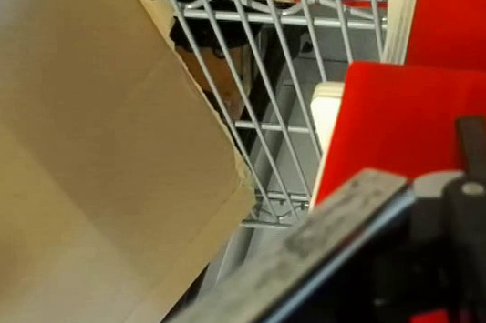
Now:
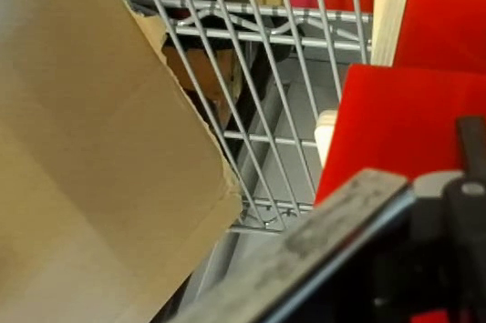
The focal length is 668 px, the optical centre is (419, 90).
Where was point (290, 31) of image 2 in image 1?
[302, 11]
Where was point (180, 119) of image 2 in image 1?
[189, 108]
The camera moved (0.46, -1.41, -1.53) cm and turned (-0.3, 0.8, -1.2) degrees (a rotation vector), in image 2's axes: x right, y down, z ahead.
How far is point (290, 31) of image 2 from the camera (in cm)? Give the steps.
Same point in image 1: (302, 11)
Lens distortion: small
With the camera's turn undone = (302, 11) rotated by (0.3, -0.8, 1.2) degrees = (294, 5)
Disparity in y = 5 - 31 = -26 px
Pixels from centre = 5 - 90 = -85 px
Depth = (focal length * move down - pixels from centre * move ahead) / disparity = (668 * (-1.41) - (-85) * (-1.53)) / (-26) = (-941.88 - 130.05) / (-26) = -1071.93 / (-26) = 41.2 cm
